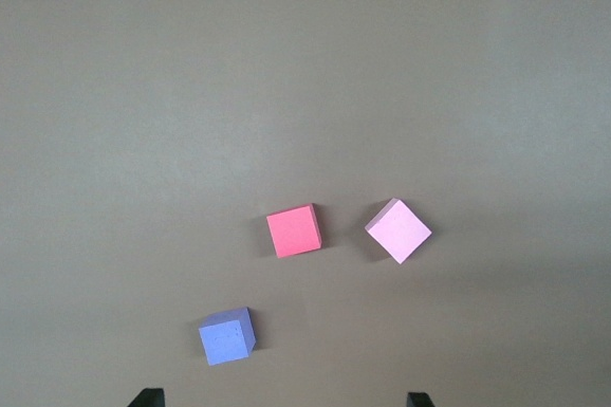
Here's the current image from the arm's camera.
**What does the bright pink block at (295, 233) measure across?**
about 6 centimeters

